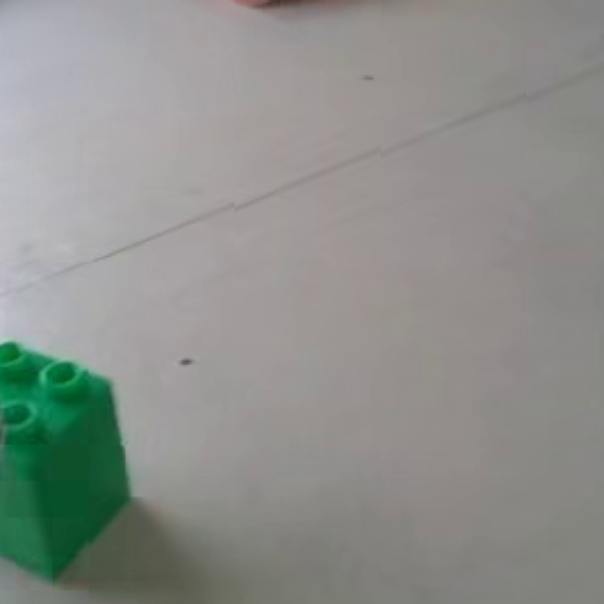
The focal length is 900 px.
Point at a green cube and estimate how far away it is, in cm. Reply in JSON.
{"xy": [37, 459], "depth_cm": 18.2}
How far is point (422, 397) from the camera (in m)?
0.24
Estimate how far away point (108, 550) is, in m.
0.20
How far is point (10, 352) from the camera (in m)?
0.20
